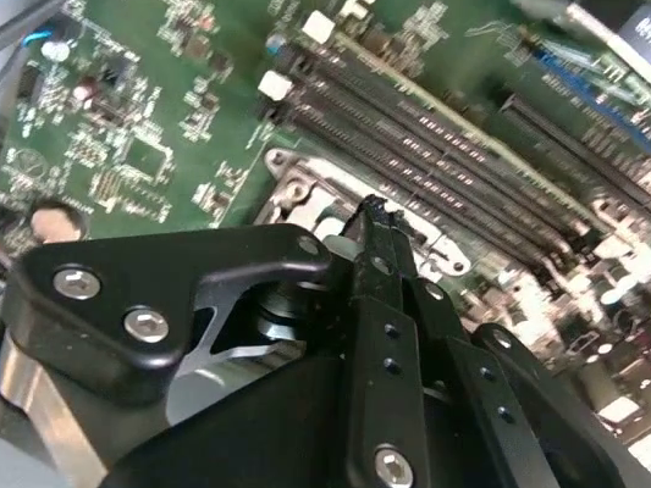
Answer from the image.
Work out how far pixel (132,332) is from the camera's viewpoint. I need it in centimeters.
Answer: 6.9 cm
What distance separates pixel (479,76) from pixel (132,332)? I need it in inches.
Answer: 6.1 in
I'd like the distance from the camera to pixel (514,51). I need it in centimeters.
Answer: 17.2 cm
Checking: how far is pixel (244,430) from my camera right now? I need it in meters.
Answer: 0.066 m
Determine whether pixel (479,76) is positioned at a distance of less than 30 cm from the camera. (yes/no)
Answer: Yes
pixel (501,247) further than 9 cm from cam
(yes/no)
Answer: Yes
